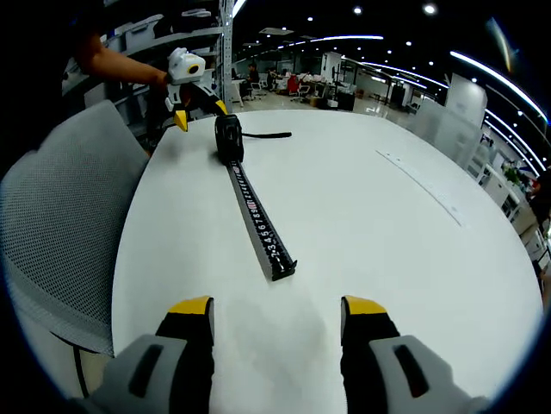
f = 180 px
The distance from the camera to the hook at 283,268 is 6.4 inches.
Of the surface at 240,178 and the surface at 126,238, the more distant from the viewpoint is the surface at 240,178.
Seen from the camera, the surface at 285,288 lies at a depth of 6.6 inches.
